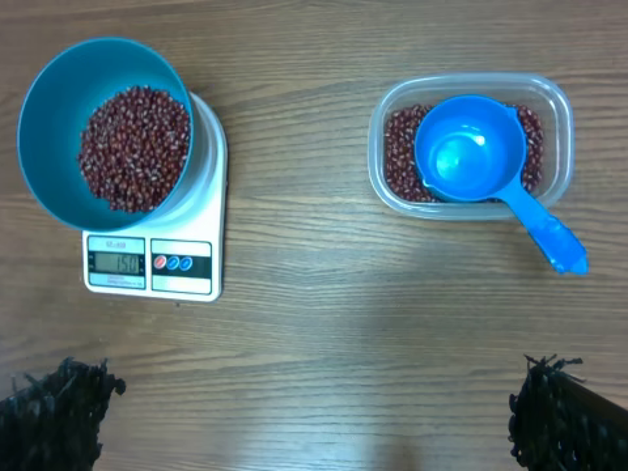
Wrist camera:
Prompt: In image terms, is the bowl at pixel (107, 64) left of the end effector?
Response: Yes.

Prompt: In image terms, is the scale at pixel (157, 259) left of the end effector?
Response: Yes.

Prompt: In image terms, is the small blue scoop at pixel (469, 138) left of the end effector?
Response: No.

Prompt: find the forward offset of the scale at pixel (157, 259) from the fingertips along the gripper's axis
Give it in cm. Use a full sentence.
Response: The gripper's remaining advance to be level with the scale at pixel (157, 259) is 31.6 centimeters.

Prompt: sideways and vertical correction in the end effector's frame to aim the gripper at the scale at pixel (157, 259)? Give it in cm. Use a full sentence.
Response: To line the gripper up with the scale at pixel (157, 259) in its own frame, it should move 16.6 centimeters left and 13.6 centimeters down.

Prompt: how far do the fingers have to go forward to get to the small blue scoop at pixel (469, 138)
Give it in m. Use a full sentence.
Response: Looking down the gripper's axis, the fingertips are behind the small blue scoop at pixel (469, 138) by 0.318 meters.

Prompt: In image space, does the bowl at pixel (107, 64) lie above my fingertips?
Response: Yes.

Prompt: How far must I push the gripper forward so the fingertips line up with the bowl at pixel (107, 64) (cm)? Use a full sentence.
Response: Ignoring sideways offset, the bowl at pixel (107, 64) is ahead of the fingertips along the approach axis by 34.8 centimeters.

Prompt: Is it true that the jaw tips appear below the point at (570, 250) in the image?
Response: Yes.

